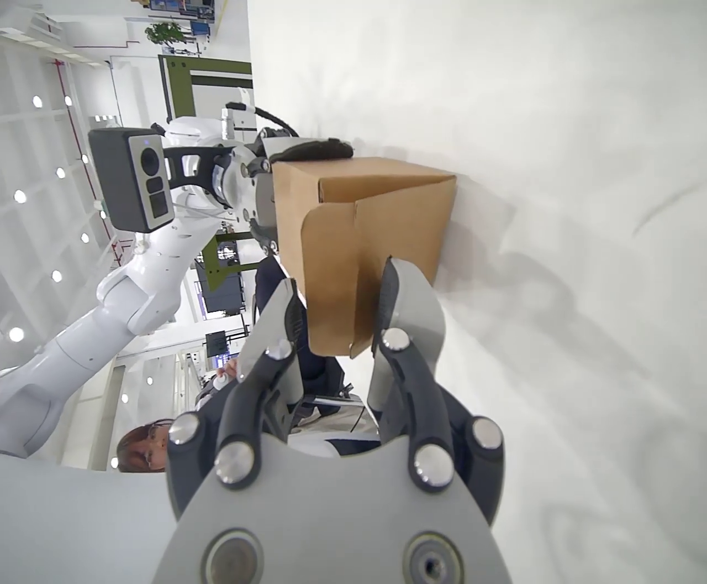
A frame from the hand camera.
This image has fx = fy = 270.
Question: Would you say point (485, 503) is behind the carton at (386, 182), depth-wise, from the camera's view?
Answer: No.

Question: Would you say point (418, 363) is behind point (304, 69), depth-wise, from the camera's view?
Answer: No.

Question: Would you say point (523, 215) is behind the table at (579, 138), depth-wise, from the camera's view?
Answer: Yes.

Question: Would you say point (326, 102) is behind point (180, 358), depth-wise, from the camera's view?
Answer: No.

Question: What's the z-distance of point (158, 451) from the camera?
Answer: It's roughly 82.6 centimetres from the lens.

Question: Based on this photo, what's the distance between point (180, 358) and point (304, 69)?
Answer: Roughly 735.2 centimetres.

